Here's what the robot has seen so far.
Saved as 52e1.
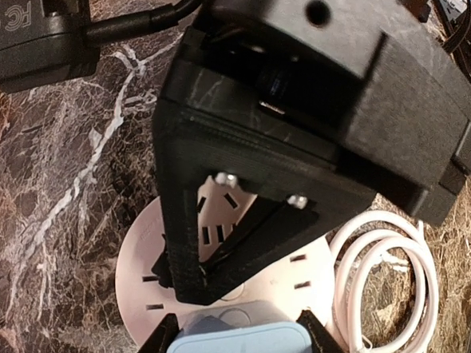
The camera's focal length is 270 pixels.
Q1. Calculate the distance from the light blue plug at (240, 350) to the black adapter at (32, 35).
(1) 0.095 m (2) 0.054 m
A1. 1

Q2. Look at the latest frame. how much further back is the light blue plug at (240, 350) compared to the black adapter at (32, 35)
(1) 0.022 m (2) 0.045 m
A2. 1

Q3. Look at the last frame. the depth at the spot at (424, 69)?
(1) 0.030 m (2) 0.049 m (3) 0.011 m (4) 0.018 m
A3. 1

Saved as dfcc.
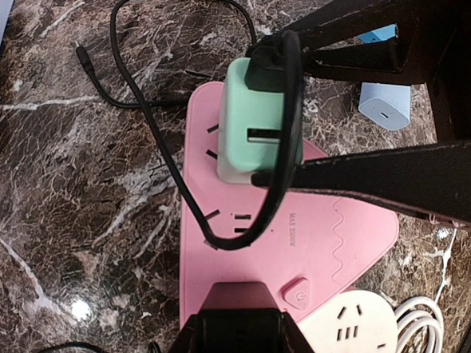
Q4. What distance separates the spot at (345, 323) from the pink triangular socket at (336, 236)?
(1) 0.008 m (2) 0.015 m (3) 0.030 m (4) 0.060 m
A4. 4

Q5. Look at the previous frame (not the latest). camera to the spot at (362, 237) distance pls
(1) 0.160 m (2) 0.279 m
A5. 1

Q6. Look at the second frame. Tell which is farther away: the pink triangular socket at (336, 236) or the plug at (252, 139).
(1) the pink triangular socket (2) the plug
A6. 1

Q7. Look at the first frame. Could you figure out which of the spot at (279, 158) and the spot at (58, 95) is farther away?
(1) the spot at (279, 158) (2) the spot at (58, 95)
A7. 2

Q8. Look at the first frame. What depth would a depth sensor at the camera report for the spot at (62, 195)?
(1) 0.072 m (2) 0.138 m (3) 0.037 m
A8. 2

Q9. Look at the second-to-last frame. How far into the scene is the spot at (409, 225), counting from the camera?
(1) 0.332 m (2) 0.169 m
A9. 2

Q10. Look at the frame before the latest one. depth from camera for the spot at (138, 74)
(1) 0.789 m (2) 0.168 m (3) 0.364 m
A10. 2

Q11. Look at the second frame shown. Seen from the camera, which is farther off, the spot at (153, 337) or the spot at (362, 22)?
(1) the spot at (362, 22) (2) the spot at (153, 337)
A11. 2

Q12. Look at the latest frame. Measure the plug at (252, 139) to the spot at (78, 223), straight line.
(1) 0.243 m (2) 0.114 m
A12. 2

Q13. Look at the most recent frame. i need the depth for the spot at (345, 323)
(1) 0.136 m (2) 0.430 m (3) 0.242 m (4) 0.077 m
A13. 1

